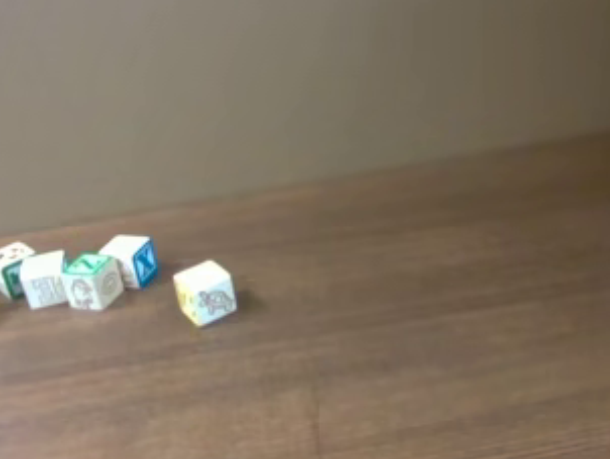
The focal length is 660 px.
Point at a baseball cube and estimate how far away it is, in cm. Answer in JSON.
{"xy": [205, 284], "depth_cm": 44.1}
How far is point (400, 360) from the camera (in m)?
0.392
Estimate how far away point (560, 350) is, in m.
0.384
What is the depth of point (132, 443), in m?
0.356
